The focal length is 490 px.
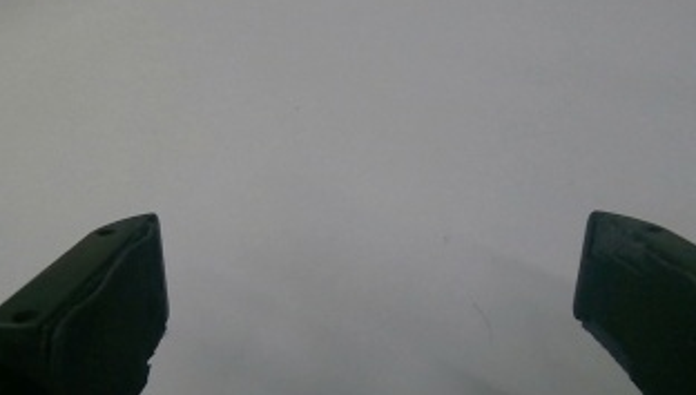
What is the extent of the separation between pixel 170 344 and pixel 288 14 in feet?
0.568

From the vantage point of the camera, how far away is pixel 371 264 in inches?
5.55

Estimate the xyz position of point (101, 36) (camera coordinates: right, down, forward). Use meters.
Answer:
(-0.125, -0.081, 0.240)

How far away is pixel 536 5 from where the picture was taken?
8.99 inches

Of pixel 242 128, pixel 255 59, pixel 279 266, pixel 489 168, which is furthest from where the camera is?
pixel 255 59

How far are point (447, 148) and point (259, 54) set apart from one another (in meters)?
0.100

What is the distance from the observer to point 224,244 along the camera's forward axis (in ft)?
0.490

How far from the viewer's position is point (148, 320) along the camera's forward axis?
82 mm

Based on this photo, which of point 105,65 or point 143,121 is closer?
point 143,121

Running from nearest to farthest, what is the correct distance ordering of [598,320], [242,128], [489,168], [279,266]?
[598,320]
[279,266]
[489,168]
[242,128]

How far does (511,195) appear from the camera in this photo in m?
0.155

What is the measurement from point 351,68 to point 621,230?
14.4 cm

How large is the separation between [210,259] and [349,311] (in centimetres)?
4.6

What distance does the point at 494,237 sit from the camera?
0.475 feet

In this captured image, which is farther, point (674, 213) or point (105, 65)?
point (105, 65)

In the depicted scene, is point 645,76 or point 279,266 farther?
point 645,76

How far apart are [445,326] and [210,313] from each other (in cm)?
6.4

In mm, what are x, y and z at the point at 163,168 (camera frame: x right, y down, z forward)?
(-67, -11, 174)

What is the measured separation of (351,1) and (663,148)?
0.155 m

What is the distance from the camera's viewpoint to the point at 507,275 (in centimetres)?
13.6

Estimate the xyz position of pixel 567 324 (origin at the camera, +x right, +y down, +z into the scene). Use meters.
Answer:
(0.056, 0.033, 0.125)

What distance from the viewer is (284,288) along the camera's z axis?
13.8cm

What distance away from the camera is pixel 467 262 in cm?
13.9
